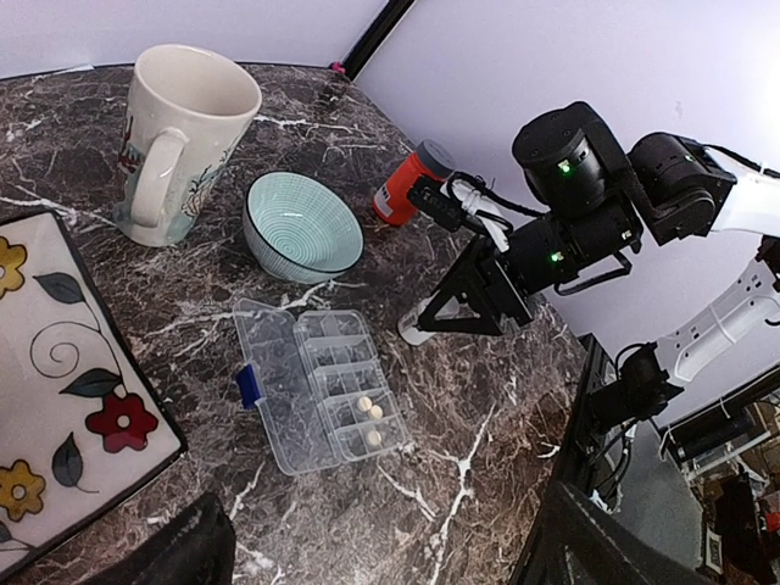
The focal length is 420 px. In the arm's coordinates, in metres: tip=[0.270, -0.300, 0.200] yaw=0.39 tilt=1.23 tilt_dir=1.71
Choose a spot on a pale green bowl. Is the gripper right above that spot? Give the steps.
Pale green bowl: pixel (305, 237)
Going straight down, the gripper lands at: (209, 553)
Offset right in the image: about 0.022 m
Offset up in the image: about 0.277 m
Image right, in the arm's axes = (cos(yaw), sin(yaw)) = (cos(0.39), sin(0.39)) = (0.925, 0.380)
Image up, in the arm's axes = (-sin(yaw), cos(yaw)) = (-0.380, 0.925)
Move = offset right * image right + offset up * image up = 0.022 * (0.925, 0.380) + 0.277 * (-0.380, 0.925) = (-0.085, 0.265) m
Target = tip + move = (0.270, -0.300) + (-0.085, 0.265) = (0.185, -0.035) m
Length of the move = sqrt((-0.085)^2 + 0.265^2) = 0.278 m
Lined up (within 0.02 m)? 0.278 >= 0.02, so no
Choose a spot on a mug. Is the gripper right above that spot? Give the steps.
Mug: pixel (193, 78)
Going straight down, the gripper lands at: (209, 553)
Offset right in the image: about -0.127 m
Offset up in the image: about 0.274 m
Image right, in the arm's axes = (cos(yaw), sin(yaw)) = (cos(0.39), sin(0.39)) = (0.925, 0.380)
Image up, in the arm's axes = (-sin(yaw), cos(yaw)) = (-0.380, 0.925)
Move = offset right * image right + offset up * image up = -0.127 * (0.925, 0.380) + 0.274 * (-0.380, 0.925) = (-0.222, 0.205) m
Target = tip + move = (0.270, -0.300) + (-0.222, 0.205) = (0.048, -0.095) m
Length of the move = sqrt((-0.222)^2 + 0.205^2) = 0.302 m
Lined up (within 0.02 m)? 0.302 >= 0.02, so no
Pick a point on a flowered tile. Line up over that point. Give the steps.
Flowered tile: pixel (88, 433)
Going straight down, the gripper lands at: (209, 553)
Offset right in the image: about -0.090 m
Offset up in the image: about 0.050 m
Image right, in the arm's axes = (cos(yaw), sin(yaw)) = (cos(0.39), sin(0.39)) = (0.925, 0.380)
Image up, in the arm's axes = (-sin(yaw), cos(yaw)) = (-0.380, 0.925)
Move = offset right * image right + offset up * image up = -0.090 * (0.925, 0.380) + 0.050 * (-0.380, 0.925) = (-0.102, 0.012) m
Target = tip + move = (0.270, -0.300) + (-0.102, 0.012) = (0.168, -0.288) m
Length of the move = sqrt((-0.102)^2 + 0.012^2) = 0.103 m
Lined up already (within 0.02 m)? 0.103 >= 0.02, so no
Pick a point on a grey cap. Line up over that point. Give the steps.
Grey cap: pixel (432, 152)
Going straight down, the gripper lands at: (209, 553)
Offset right in the image: about 0.118 m
Offset up in the image: about 0.402 m
Image right, in the arm's axes = (cos(yaw), sin(yaw)) = (cos(0.39), sin(0.39)) = (0.925, 0.380)
Image up, in the arm's axes = (-sin(yaw), cos(yaw)) = (-0.380, 0.925)
Move = offset right * image right + offset up * image up = 0.118 * (0.925, 0.380) + 0.402 * (-0.380, 0.925) = (-0.044, 0.417) m
Target = tip + move = (0.270, -0.300) + (-0.044, 0.417) = (0.226, 0.117) m
Length of the move = sqrt((-0.044)^2 + 0.417^2) = 0.419 m
Lined up already (within 0.02 m)? 0.419 >= 0.02, so no
